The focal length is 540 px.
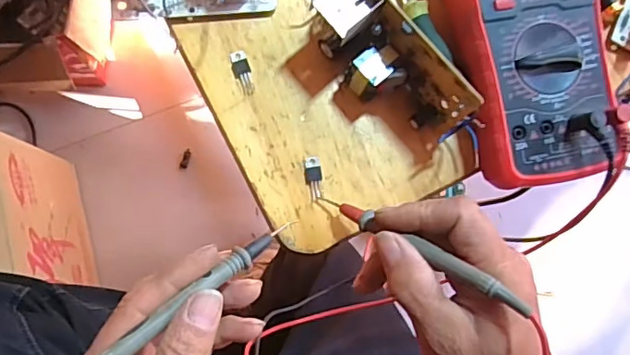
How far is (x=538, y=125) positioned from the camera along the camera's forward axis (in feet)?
1.098

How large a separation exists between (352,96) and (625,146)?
16.9cm

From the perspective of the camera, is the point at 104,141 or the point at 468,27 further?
the point at 104,141

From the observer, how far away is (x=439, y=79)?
32.2 cm

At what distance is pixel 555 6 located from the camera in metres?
0.337

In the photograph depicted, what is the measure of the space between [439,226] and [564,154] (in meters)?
0.107

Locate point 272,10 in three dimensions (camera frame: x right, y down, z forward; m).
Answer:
(-0.029, -0.114, 0.368)

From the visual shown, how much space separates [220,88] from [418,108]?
13.4cm

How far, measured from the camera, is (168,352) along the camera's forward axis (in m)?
0.257

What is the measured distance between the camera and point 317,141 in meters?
0.359

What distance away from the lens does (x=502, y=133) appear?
0.332m

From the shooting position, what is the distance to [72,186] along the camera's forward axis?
0.837 meters

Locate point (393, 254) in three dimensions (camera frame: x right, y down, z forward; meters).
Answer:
(0.043, 0.042, 0.294)

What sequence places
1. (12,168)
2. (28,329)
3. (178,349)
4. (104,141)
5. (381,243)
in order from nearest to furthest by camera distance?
(178,349)
(381,243)
(28,329)
(12,168)
(104,141)

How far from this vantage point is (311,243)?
0.349 metres

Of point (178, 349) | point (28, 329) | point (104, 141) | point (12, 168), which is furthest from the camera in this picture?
point (104, 141)

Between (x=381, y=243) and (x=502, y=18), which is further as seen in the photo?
(x=502, y=18)

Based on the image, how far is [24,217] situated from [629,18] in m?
0.641

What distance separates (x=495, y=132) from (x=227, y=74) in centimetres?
17.8

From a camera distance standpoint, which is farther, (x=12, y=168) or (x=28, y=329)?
(x=12, y=168)

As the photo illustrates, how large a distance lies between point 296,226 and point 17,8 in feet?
2.339

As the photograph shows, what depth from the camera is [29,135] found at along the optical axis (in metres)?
0.888

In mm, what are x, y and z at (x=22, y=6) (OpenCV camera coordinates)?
(-451, -263, 827)
